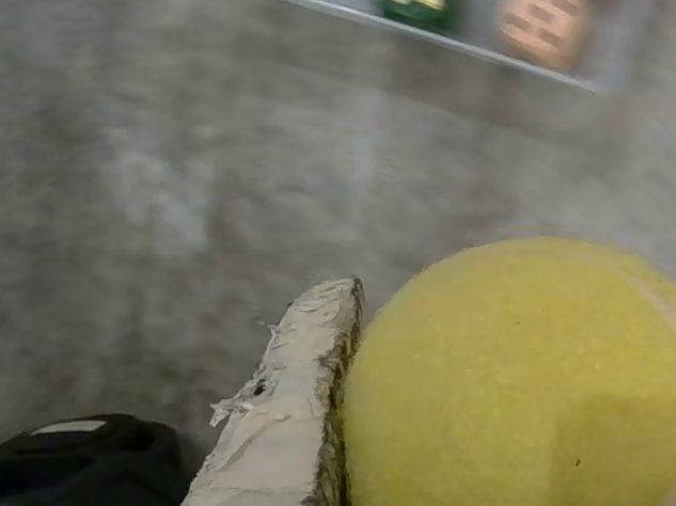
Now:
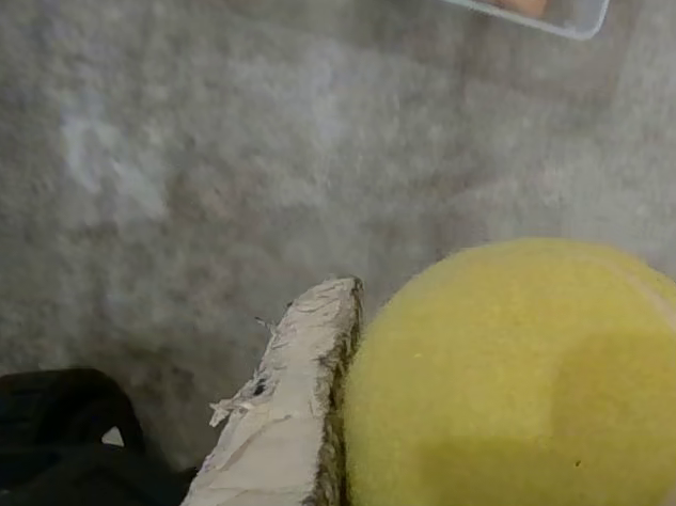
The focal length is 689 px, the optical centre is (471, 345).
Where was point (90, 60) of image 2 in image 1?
[145, 101]
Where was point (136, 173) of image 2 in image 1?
[179, 205]
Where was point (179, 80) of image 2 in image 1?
[226, 121]
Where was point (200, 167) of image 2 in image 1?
[240, 201]
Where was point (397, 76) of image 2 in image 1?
[427, 122]
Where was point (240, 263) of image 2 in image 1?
[272, 291]
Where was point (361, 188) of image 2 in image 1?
[389, 224]
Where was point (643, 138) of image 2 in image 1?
[654, 184]
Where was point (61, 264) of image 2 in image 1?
[103, 287]
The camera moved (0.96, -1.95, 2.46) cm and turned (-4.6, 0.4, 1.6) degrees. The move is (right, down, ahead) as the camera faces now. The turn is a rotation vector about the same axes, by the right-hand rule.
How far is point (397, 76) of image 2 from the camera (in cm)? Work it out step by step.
Match in image 1: (427, 122)
Lens distortion: small
With the camera's turn undone = (427, 122) rotated by (4.6, -0.4, -1.6) degrees = (414, 60)
Shift in x = 414 - 397 = 17 px
Pixels from centre = 414 - 471 = -57 px
Depth = (focal length * move right - pixels from centre * move ahead) / shift = (689 * 0.96 - (-57) * 2.46) / 17 = (661.44 - (-140.22)) / 17 = 801.66 / 17 = 47.2 cm
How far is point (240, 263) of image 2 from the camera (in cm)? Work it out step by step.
Match in image 1: (272, 291)
Lens distortion: small
With the camera's turn undone = (272, 291) rotated by (4.6, -0.4, -1.6) degrees = (263, 240)
Shift in x = 263 - 240 = 23 px
Pixels from centre = 263 - 471 = -208 px
Depth = (focal length * move right - pixels from centre * move ahead) / shift = (689 * 0.96 - (-208) * 2.46) / 23 = (661.44 - (-511.68)) / 23 = 1173.12 / 23 = 51.0 cm
